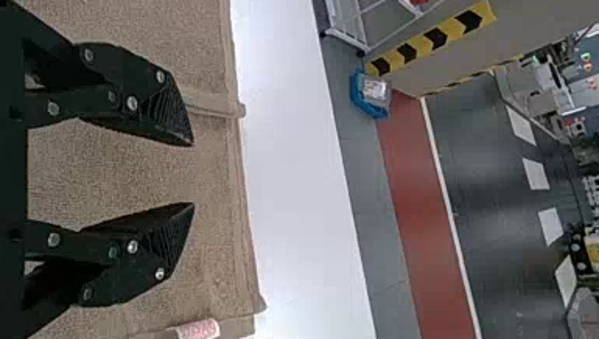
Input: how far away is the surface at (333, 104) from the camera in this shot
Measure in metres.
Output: 1.92
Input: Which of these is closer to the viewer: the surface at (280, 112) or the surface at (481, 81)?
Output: surface at (280, 112)
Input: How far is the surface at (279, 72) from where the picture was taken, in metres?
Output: 0.40
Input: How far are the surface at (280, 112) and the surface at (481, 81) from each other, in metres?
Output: 5.38
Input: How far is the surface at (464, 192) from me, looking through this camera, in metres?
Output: 3.14
